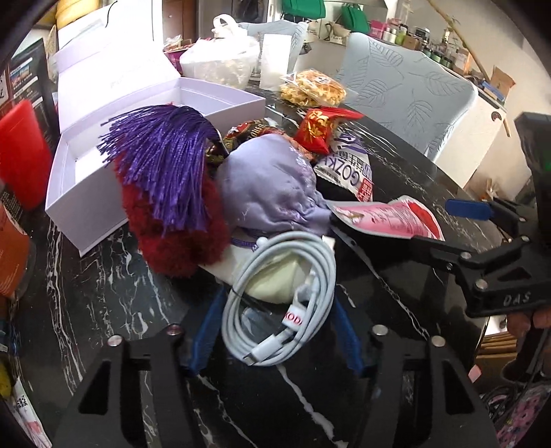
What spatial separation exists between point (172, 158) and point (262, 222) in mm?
57

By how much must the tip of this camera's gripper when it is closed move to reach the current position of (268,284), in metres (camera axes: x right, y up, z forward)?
(-0.003, 0.008, -0.023)

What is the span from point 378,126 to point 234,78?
26.5cm

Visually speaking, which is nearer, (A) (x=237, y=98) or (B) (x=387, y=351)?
(B) (x=387, y=351)

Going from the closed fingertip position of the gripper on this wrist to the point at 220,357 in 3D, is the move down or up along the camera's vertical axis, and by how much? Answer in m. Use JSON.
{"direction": "down", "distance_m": 0.036}

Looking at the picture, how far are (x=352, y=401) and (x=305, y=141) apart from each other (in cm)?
19.5

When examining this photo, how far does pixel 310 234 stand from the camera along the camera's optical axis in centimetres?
10.7

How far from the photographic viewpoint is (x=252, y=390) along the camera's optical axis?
0.093 m

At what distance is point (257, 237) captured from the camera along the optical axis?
125 millimetres

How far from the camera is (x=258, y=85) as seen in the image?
1.266 ft

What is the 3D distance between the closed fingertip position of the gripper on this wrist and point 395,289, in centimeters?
9.1

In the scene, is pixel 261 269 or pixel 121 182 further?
pixel 261 269

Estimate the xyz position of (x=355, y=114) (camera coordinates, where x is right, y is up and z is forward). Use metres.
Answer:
(0.073, 0.105, 0.157)

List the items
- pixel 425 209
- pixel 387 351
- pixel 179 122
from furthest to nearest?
pixel 425 209
pixel 179 122
pixel 387 351

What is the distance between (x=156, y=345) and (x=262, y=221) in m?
0.080

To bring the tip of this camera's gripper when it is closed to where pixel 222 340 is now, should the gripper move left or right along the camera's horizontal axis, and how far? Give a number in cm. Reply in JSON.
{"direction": "left", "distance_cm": 3.0}

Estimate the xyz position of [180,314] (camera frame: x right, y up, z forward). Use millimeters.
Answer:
(-58, -50, 115)

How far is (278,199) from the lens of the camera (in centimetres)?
11.1

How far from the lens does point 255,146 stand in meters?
0.120

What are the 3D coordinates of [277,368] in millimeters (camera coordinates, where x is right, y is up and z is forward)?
(2, -76, 102)

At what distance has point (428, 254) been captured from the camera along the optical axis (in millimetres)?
112

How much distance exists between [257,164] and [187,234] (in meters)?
0.055

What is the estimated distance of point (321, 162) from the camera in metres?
0.147

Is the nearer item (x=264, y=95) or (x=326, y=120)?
(x=326, y=120)

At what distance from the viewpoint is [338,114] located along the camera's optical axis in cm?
15.4

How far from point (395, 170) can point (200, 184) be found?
241 millimetres

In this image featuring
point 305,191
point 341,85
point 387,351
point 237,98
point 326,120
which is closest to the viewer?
point 387,351
